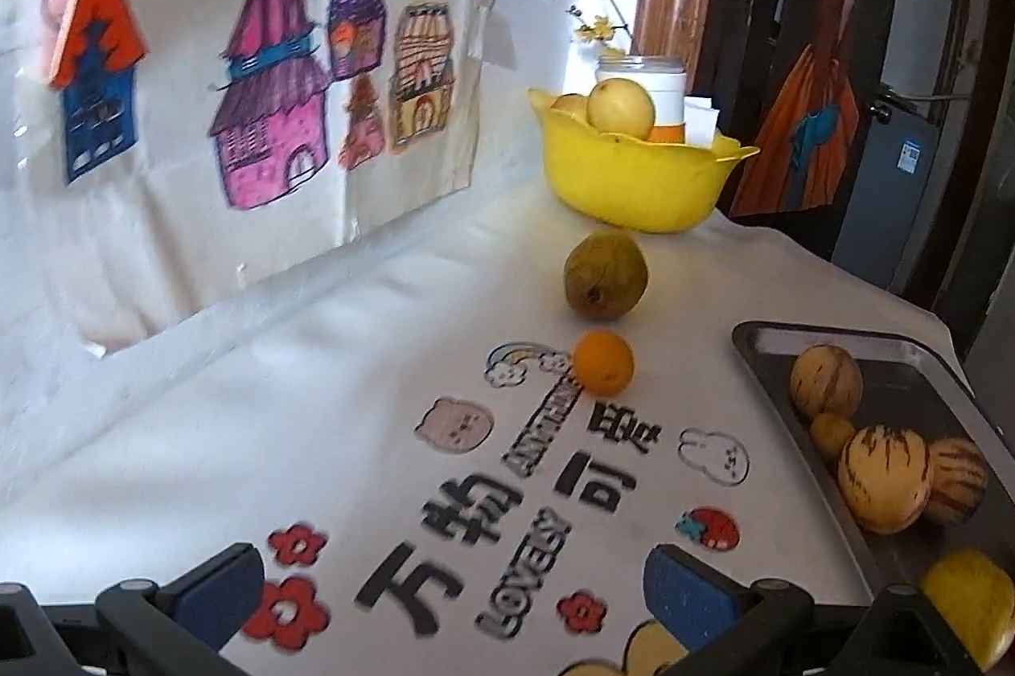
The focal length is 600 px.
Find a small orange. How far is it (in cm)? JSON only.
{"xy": [602, 357], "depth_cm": 29.5}
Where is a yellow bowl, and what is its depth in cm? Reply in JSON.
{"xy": [642, 186], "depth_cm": 45.6}
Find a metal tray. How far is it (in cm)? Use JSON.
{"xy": [910, 386], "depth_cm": 34.5}
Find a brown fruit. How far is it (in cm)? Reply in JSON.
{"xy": [883, 473], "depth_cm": 22.4}
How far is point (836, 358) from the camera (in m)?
0.296
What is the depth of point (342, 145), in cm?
31.0
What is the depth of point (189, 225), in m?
0.243
